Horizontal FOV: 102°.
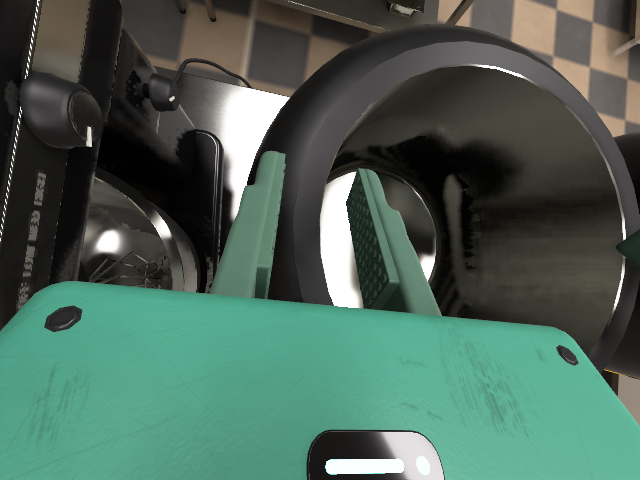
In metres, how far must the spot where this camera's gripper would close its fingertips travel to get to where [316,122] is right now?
0.035

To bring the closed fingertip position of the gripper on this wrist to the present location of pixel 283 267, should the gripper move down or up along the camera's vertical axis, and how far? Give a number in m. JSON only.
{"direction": "down", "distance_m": 0.055}

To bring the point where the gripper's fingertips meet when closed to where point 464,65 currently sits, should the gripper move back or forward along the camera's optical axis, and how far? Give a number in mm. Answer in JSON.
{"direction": "forward", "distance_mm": 29}

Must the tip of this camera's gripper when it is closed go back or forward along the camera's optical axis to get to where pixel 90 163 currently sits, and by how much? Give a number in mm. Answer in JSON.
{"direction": "forward", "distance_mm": 22}

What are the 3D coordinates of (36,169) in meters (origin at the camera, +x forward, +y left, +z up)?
(0.126, 0.138, 0.034)

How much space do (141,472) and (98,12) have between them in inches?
9.33

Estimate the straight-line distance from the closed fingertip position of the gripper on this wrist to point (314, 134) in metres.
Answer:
0.027

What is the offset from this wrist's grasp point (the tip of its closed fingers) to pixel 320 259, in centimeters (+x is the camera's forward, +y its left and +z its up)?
(0.6, -0.2, -5.0)

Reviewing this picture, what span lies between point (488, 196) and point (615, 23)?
2694 mm

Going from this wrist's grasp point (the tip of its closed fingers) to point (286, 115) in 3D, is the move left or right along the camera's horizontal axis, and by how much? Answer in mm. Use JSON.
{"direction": "left", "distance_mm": 19}

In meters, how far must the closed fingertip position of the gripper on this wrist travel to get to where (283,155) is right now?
0.026

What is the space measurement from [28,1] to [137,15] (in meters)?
1.615

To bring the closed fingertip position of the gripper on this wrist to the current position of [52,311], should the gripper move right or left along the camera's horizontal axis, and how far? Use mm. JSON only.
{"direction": "left", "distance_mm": 39}

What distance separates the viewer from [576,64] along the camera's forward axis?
5.449 ft

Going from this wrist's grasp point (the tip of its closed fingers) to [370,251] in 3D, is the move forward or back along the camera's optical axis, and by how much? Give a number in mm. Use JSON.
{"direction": "back", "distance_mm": 46}

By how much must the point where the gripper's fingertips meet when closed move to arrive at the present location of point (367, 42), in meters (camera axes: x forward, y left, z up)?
(0.031, -0.033, 0.092)

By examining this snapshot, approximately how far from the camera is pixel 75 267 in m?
0.160

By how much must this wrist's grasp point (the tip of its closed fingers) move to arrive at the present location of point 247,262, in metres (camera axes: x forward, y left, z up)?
(-0.071, 0.018, -0.045)

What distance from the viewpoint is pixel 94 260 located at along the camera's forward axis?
343 mm

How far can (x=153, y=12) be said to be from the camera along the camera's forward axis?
1.222 m
